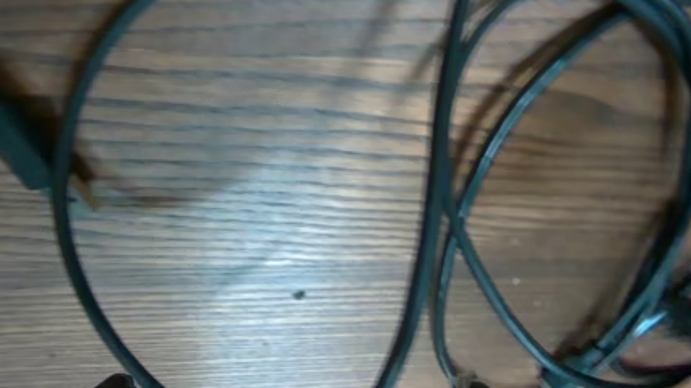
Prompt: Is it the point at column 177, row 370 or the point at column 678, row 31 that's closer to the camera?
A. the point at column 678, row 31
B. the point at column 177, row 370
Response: A.

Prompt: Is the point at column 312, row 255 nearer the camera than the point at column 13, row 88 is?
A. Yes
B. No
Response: B.

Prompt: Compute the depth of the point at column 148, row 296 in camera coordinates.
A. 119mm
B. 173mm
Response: B.

